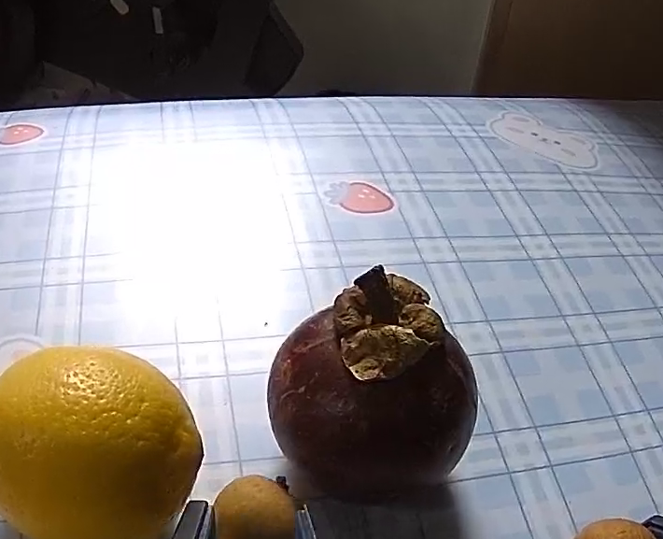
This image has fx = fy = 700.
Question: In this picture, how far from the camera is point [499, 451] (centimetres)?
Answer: 22.0 centimetres

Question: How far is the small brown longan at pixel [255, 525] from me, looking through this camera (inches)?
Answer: 6.6 inches

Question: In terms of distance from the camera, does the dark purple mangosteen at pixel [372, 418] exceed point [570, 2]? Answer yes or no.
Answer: no

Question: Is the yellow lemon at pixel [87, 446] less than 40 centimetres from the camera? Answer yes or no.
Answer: yes

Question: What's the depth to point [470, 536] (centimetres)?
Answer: 19.5 centimetres

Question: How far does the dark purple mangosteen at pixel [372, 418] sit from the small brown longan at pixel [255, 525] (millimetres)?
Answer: 40 millimetres

